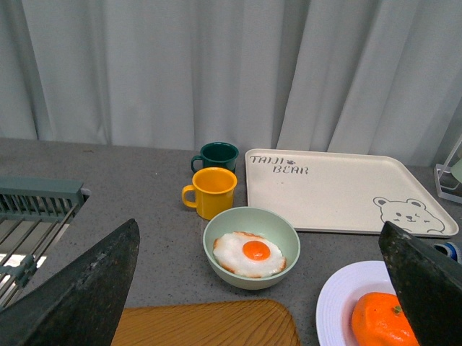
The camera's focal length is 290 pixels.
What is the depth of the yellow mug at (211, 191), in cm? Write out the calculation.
Physical size: about 9.4 cm
Edge pixels: (196, 211), (229, 170)
Apparent size = sqrt((229 - 196)^2 + (211 - 170)^2) = 53 px
Depth = focal length * physical size / apparent size = 290 * 9.4 / 53 = 51.4 cm
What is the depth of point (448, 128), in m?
0.666
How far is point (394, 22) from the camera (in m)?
0.541
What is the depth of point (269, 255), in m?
0.420
